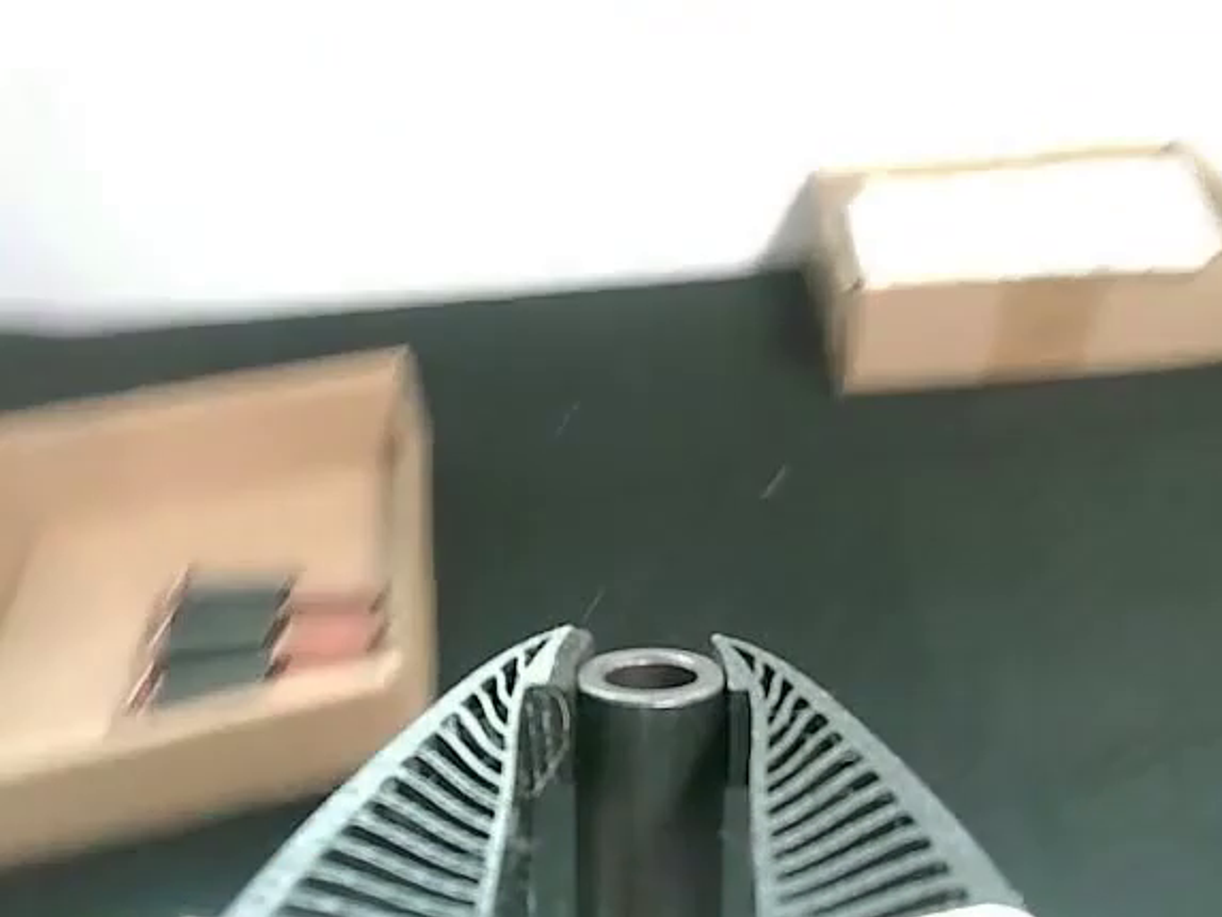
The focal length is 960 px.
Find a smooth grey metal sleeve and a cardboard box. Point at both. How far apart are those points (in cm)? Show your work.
Smooth grey metal sleeve: at (651, 704), depth ≈ 11.9 cm
Cardboard box: at (898, 335), depth ≈ 46.3 cm
Difference across the image ≈ 14.8 cm
Depth difference = 46.3 − 11.9 = 34.4 cm
Straight-line distance = √(difference across the image² + depth difference²) = √(14.8² + 34.4²) = 37.4 cm
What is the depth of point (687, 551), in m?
0.406
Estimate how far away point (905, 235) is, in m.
0.524
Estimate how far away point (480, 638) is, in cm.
37.7
